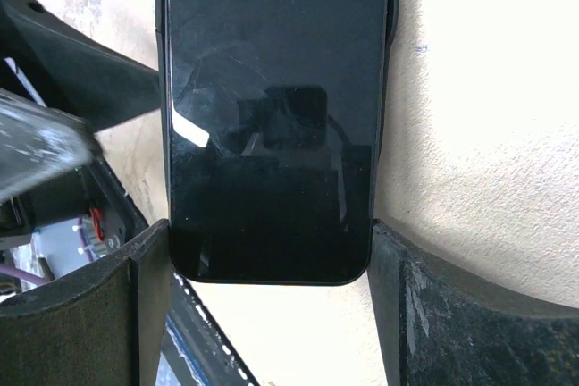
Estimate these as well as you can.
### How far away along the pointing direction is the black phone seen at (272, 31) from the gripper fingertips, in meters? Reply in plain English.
The forward distance from the fingertips along the gripper's pointing direction to the black phone seen at (272, 31) is 0.033 meters.

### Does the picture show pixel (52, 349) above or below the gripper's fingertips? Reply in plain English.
Pixel (52, 349) appears below the gripper's fingertips in the picture.

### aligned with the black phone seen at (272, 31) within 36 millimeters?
no

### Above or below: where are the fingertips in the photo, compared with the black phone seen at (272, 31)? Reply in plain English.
The fingertips appear below the black phone seen at (272, 31) in the photo.

